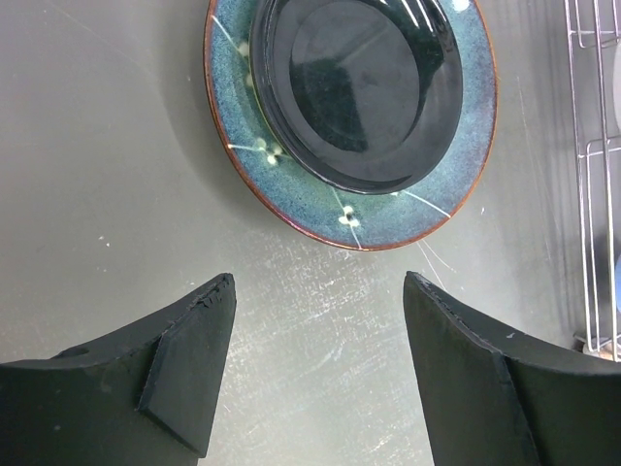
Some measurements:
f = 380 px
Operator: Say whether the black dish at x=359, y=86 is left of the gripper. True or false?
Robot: false
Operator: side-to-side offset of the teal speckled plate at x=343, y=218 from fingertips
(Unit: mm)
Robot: right 17 millimeters
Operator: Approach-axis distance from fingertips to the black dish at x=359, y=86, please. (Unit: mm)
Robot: ~147 millimeters
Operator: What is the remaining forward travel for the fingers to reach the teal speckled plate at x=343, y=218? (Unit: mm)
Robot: ~83 millimeters
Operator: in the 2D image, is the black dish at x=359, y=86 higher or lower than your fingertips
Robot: higher
